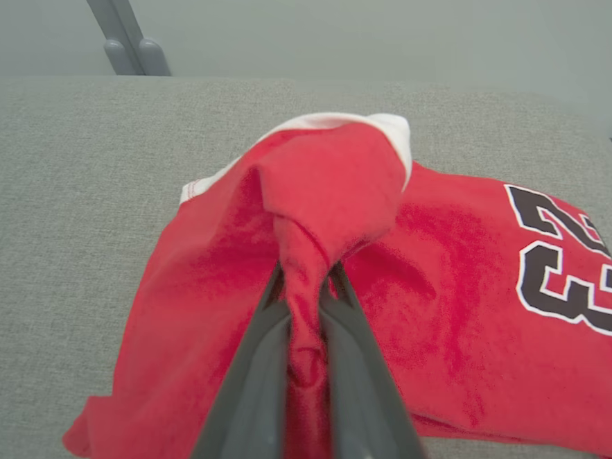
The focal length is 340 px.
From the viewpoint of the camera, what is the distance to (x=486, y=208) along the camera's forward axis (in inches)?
8.45

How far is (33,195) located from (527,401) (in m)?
0.350

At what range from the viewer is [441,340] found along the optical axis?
0.596 feet

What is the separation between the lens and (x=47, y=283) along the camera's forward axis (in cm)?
21.6

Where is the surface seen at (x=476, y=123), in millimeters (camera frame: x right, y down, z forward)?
(158, -98, 321)

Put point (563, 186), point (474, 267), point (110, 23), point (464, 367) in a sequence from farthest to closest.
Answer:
point (110, 23) > point (563, 186) > point (474, 267) > point (464, 367)

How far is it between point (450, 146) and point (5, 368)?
1.174 feet

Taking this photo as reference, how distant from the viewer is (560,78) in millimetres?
589

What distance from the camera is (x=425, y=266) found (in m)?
0.191

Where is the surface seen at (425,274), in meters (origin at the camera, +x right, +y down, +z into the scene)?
(0.065, 0.024, 0.188)

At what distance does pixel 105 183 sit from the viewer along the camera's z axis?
0.260 metres

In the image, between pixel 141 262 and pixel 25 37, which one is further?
pixel 25 37

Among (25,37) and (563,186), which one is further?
(25,37)

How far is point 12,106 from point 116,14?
0.340 m

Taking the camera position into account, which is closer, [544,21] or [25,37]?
[544,21]

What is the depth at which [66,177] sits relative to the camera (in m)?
0.262

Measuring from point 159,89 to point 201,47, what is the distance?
1.043 feet

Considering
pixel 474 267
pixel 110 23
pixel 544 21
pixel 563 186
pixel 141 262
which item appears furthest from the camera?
pixel 110 23

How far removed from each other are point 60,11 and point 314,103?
548 millimetres

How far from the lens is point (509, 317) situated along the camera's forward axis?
0.190 meters

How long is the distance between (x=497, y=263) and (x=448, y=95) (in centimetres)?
21.6

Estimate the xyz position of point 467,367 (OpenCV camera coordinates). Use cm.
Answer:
(8.3, 7.1, 17.7)

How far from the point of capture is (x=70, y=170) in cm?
26.6
